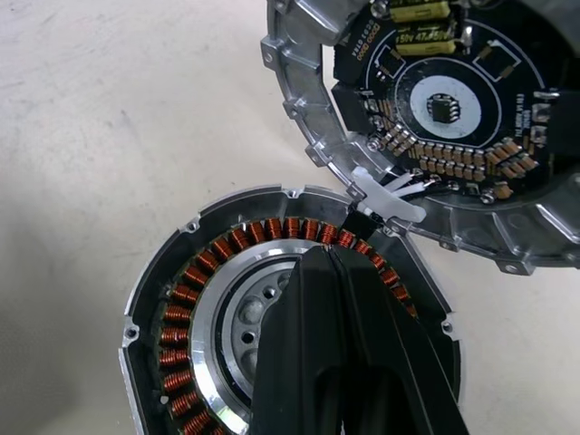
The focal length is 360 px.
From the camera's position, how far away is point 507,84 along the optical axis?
0.067m

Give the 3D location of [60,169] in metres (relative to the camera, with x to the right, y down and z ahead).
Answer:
(-0.092, -0.020, 0.145)

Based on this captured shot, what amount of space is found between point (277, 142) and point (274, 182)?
0.071 ft

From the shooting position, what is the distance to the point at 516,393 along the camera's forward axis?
12.6 cm

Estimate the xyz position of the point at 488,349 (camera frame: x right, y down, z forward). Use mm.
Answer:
(75, 49, 133)

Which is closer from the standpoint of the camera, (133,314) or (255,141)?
(133,314)

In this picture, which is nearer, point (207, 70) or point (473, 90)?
point (473, 90)

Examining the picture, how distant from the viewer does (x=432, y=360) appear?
6.0cm

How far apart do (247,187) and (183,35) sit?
100 millimetres

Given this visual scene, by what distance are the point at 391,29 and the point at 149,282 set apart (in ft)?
0.287

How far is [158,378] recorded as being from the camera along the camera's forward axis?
9.6cm

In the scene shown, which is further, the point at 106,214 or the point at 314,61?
the point at 106,214

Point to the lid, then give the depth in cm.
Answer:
(436,117), 8.3 cm

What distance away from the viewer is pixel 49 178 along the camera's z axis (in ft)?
0.467

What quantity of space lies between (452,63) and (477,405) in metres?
0.114

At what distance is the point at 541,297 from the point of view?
5.69 inches

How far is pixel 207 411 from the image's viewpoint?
9.4cm

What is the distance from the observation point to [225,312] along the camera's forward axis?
0.343 feet
